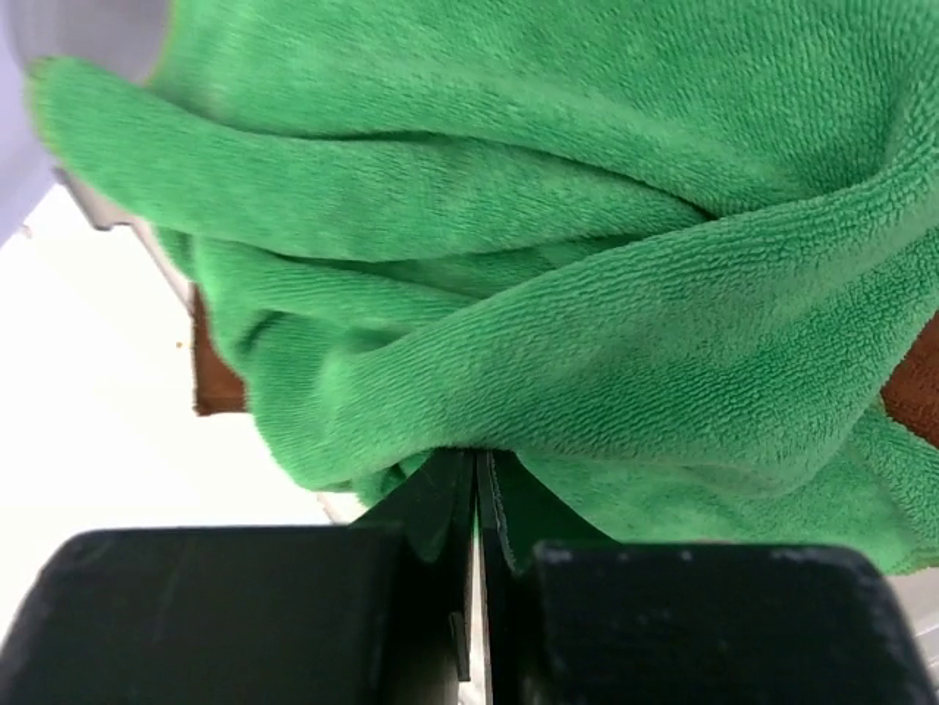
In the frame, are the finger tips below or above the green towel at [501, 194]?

below

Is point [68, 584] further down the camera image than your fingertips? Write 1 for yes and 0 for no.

1

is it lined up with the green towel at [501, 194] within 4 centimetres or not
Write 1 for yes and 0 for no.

0

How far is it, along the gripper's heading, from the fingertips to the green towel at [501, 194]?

17 millimetres

